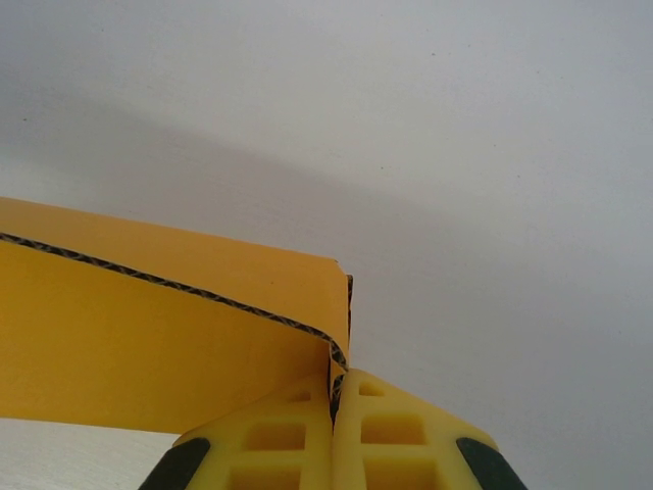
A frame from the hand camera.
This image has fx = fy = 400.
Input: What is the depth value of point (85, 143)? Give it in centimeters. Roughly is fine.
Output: approx. 21 centimeters
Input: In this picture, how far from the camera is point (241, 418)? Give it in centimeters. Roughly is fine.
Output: approx. 7 centimeters
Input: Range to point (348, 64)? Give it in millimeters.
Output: approx. 250 millimeters
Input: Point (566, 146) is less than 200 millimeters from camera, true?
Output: no
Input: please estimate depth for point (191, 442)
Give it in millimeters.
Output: approx. 63 millimeters
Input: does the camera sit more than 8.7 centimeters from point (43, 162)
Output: yes
